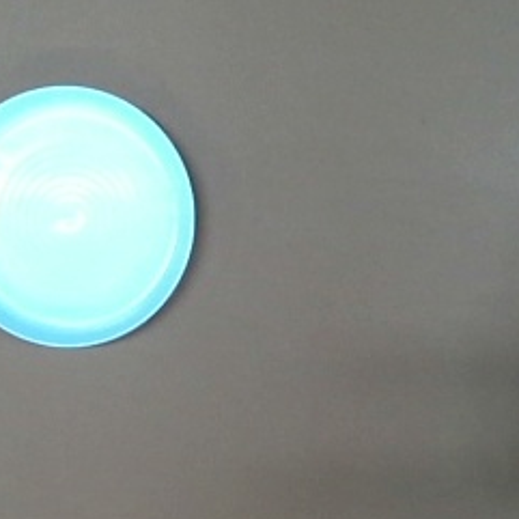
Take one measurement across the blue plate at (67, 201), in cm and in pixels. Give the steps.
True size ≈ 18.4 cm
Edge pixels: (67, 87), (67, 345)
Size in pixels = 345 - 87 = 258 px
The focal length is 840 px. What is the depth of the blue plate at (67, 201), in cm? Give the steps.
Depth = focal length × true size / size in pixels = 840 × 18.4 / 258 = 59.9 cm
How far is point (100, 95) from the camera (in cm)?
58.7
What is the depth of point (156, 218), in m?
0.60
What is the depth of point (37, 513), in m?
0.65
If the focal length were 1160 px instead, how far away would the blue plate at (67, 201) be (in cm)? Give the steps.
Depth = focal length × true size / size in pixels = 1160 × 18.4 / 258 = 82.7 cm
